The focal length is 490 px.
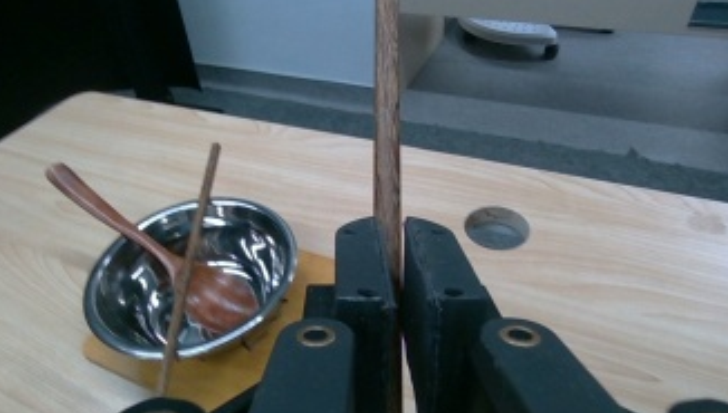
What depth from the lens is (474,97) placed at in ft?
5.539

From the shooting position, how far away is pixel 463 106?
1.653 metres

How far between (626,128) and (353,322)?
5.373 ft

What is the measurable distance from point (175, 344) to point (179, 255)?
0.107 metres

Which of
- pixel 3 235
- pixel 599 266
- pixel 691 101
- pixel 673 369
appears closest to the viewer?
pixel 673 369

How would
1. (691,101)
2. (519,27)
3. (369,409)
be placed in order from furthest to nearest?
(519,27)
(691,101)
(369,409)

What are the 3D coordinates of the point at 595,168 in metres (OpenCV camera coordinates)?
(0.634, -0.103, 1.355)

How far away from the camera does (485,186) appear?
0.424 metres

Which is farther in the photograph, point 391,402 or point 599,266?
point 599,266

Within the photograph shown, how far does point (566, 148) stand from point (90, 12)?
1497mm

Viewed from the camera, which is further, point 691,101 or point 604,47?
point 604,47

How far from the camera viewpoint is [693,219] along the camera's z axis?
37.7 centimetres

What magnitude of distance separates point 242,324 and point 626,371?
227 mm

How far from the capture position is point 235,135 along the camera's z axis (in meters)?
0.515

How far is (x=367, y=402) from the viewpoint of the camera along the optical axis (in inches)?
3.06

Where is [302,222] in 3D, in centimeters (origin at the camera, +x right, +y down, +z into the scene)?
(-5.1, 1.3, 40.4)

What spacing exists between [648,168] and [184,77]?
4.662 ft

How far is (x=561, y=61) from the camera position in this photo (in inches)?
72.32

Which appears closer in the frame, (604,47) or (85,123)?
(85,123)

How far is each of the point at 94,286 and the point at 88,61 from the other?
1523 mm

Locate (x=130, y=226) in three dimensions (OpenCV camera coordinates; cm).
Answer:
(-16.2, 1.4, 32.9)

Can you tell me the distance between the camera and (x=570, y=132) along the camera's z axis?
1.490 metres

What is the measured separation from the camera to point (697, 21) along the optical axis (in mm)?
1194
